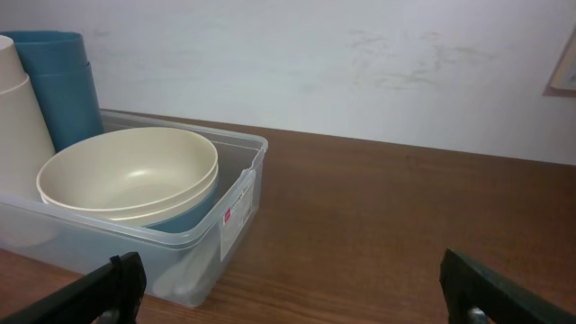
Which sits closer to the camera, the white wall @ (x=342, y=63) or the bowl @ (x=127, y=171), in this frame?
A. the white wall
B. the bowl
B
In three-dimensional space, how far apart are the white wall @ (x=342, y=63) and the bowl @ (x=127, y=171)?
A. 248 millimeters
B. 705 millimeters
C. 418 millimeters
C
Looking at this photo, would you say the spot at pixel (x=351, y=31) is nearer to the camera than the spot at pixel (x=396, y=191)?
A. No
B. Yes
A
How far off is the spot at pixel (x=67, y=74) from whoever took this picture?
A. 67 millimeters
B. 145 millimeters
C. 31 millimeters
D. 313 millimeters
D
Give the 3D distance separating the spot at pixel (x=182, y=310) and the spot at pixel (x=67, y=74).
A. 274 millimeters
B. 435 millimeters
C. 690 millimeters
A
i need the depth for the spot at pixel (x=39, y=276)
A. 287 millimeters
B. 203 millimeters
A
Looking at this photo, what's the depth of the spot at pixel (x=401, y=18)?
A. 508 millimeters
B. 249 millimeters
A
